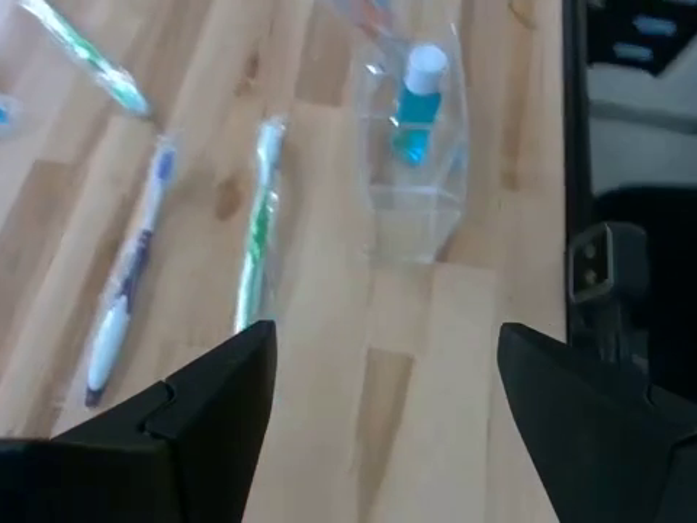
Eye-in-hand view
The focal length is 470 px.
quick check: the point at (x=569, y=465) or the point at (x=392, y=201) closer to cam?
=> The point at (x=569, y=465).
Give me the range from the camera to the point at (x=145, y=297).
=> About 12.6 inches.
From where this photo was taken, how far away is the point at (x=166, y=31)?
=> About 16.1 inches.
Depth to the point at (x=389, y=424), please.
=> About 11.8 inches.
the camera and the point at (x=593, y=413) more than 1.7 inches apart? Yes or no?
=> Yes.
